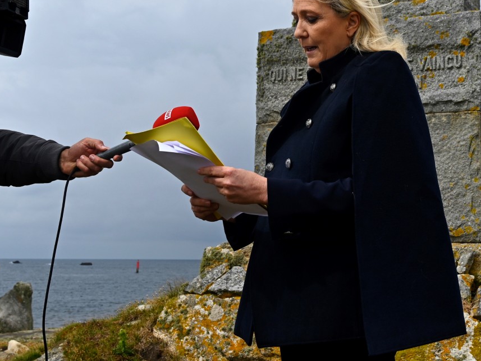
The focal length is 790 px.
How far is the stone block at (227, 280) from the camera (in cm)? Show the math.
Edge pixels: (206, 290), (242, 290)
Actual size ≈ 22.5 cm
Apparent size = 242 − 206 = 36 px
Depth = focal length × actual size / apparent size = 790 × 22.5 / 36 = 493.8 cm
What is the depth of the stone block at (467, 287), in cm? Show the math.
Edge pixels: (466, 274), (466, 301)
Actual size ≈ 16.0 cm
Apparent size = 301 − 274 = 27 px
Depth = focal length × actual size / apparent size = 790 × 16.0 / 27 = 468.1 cm
